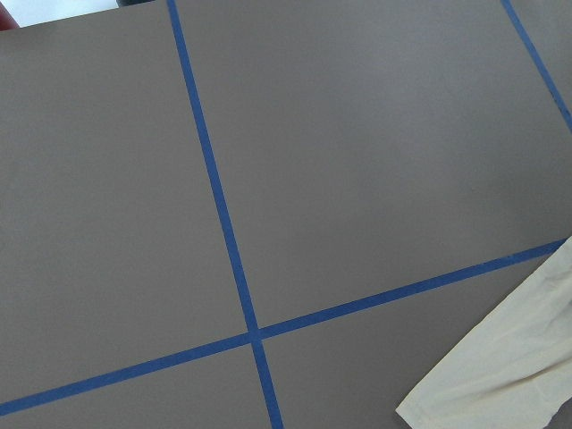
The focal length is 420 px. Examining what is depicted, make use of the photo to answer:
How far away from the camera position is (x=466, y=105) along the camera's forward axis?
0.468 meters

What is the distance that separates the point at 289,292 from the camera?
399 mm

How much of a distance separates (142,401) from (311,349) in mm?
156

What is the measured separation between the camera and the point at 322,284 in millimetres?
402

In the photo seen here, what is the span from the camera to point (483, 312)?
1.321 ft

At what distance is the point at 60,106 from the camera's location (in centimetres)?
44.4

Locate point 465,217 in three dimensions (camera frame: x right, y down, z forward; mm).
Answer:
(185, 1, 429)

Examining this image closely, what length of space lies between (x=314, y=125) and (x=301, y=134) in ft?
0.058

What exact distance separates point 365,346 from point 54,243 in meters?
0.312

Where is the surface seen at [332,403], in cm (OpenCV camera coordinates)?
(4.1, 16.7, 37.2)

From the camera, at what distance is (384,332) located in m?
0.392

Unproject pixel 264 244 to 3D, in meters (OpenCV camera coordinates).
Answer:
(-0.022, 0.027, 0.411)

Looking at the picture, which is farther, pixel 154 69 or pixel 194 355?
pixel 154 69

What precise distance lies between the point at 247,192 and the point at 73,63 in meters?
0.247

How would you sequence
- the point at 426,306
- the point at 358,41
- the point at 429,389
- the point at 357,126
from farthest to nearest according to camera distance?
the point at 358,41 > the point at 357,126 > the point at 426,306 > the point at 429,389

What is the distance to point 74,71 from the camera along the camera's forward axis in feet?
1.501

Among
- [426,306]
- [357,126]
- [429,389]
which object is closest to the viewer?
[429,389]

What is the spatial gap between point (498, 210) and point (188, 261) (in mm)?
321

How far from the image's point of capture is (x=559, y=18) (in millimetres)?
512

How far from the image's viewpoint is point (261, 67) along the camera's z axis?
1.542 feet

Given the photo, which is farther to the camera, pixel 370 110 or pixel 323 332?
pixel 370 110

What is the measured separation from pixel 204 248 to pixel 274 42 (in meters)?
0.253

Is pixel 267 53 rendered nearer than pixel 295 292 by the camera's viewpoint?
No
